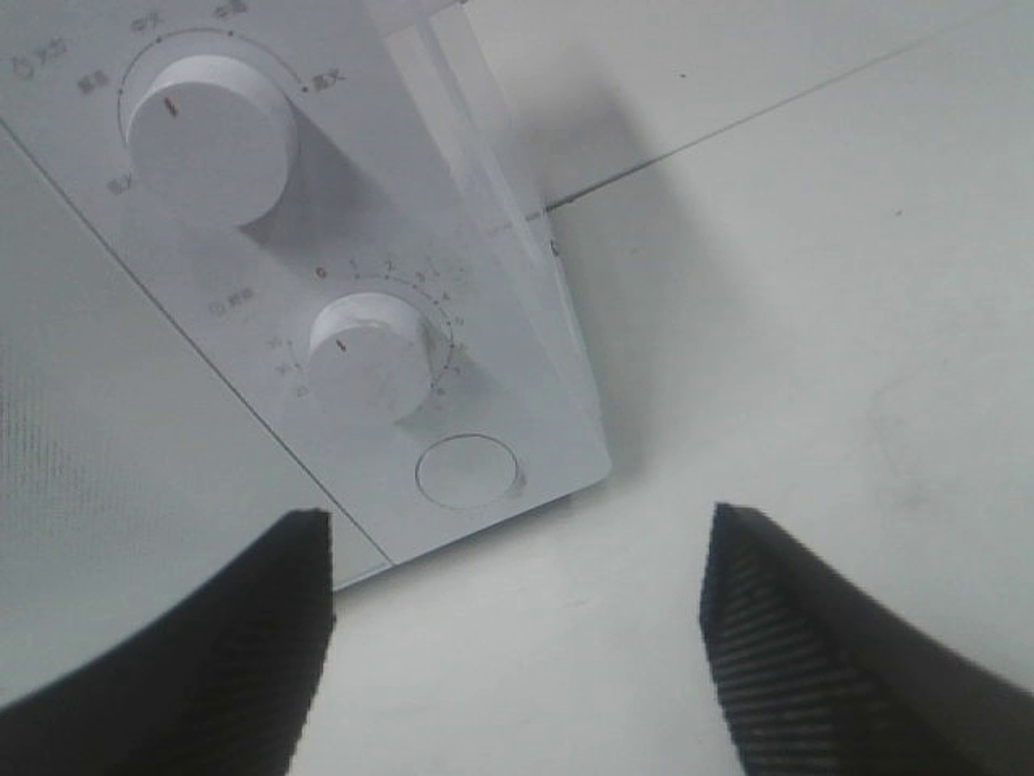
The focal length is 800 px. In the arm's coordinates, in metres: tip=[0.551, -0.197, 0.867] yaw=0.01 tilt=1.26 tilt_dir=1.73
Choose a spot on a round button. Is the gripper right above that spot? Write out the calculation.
Round button: at (472, 472)
Where the gripper would land: below the image
Gap right in the image ≈ -0.058 m
Gap up in the image ≈ 0.117 m
Image right, in the arm's axes = (cos(yaw), sin(yaw)) = (cos(0.01), sin(0.01)) = (1.000, 0.010)
Image up, in the arm's axes = (-sin(yaw), cos(yaw)) = (-0.010, 1.000)
Move = gap right × image right + gap up × image up = -0.058 × (1.000, 0.010) + 0.117 × (-0.010, 1.000) = (-0.059, 0.116) m
New position = tip + move = (0.551, -0.197) + (-0.059, 0.116) = (0.492, -0.081) m
Length of the move = √((-0.059)² + 0.116²) = 0.130 m
Lined up (within 0.02 m)? 0.130 ≥ 0.02, so no
